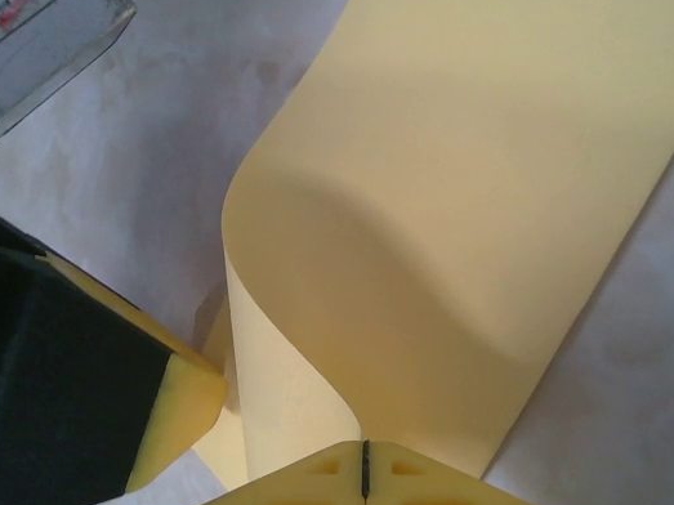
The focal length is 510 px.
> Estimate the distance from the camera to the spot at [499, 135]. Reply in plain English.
It's 4.5 in away.
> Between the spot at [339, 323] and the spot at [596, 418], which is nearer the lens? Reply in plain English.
The spot at [596, 418] is nearer the lens.
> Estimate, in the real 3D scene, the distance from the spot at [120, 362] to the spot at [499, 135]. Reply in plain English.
Close to 4.0 in.
